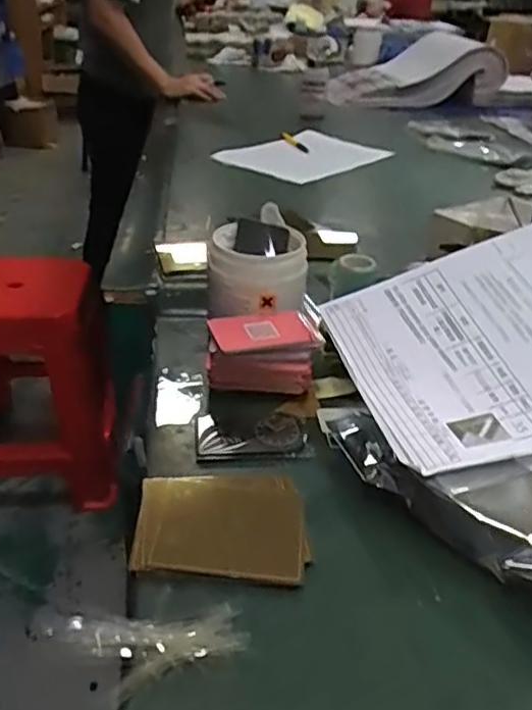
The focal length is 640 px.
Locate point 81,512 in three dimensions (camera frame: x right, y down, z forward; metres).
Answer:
(-0.409, 0.348, 1.426)

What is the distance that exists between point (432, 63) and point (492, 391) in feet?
4.286

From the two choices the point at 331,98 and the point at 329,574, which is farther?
the point at 331,98

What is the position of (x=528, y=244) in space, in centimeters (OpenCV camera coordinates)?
(23.2, -9.8, 56.9)

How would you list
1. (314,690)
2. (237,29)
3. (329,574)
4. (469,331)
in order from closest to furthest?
(314,690), (329,574), (469,331), (237,29)

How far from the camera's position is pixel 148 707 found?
33.1 cm

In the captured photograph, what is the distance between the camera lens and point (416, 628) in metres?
0.380

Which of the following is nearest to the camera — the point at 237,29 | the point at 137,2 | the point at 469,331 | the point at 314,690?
the point at 314,690

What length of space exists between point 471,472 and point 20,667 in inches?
38.21

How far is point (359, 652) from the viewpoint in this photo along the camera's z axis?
14.32 inches

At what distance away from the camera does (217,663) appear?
0.352m

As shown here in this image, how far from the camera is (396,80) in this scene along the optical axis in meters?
1.565

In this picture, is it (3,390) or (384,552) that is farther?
(3,390)

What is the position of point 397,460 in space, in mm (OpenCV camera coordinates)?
(91, 73, 447)

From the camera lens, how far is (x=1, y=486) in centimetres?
145.2

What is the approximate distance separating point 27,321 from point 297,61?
127.1 centimetres

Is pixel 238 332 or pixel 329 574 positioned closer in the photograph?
pixel 329 574

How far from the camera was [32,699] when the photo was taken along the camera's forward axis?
1.052m

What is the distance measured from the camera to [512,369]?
50.1 cm

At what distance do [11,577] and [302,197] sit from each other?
90.0cm

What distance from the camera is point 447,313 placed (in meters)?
0.545

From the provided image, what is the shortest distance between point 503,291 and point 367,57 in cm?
190.4

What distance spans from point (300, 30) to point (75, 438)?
5.945 ft
